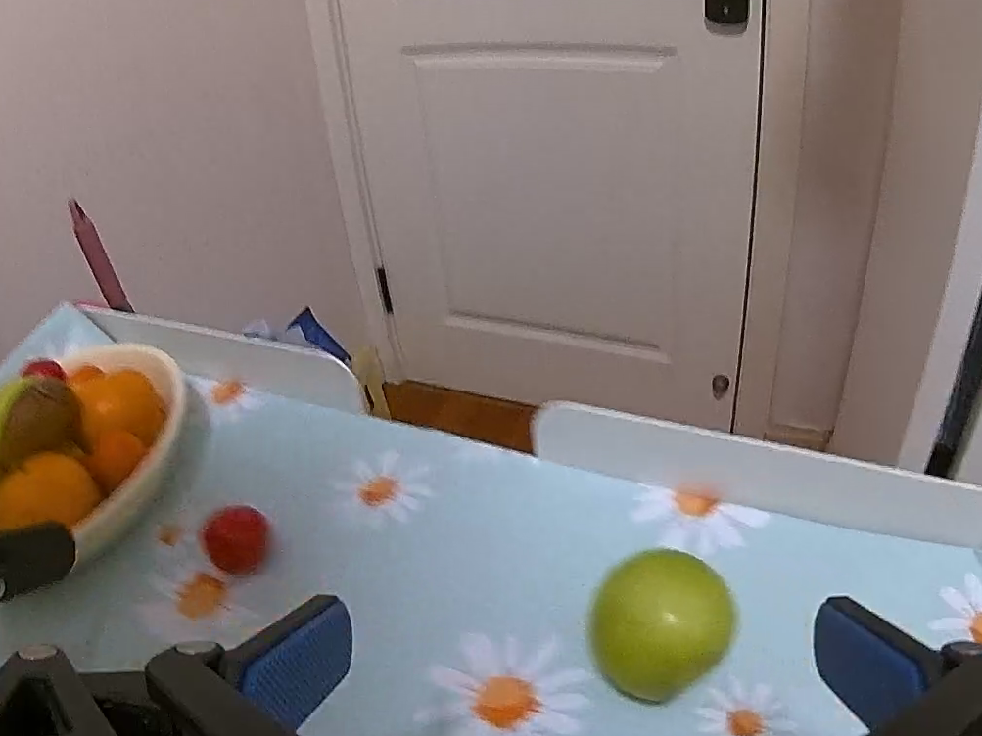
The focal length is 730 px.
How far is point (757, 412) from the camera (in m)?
1.407
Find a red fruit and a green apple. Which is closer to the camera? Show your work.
Red fruit: at (235, 537), depth ≈ 30.8 cm
Green apple: at (665, 617), depth ≈ 24.4 cm
Comparison: 24.4 < 30.8
Answer: green apple
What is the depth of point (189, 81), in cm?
96.7
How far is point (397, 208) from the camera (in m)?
1.398
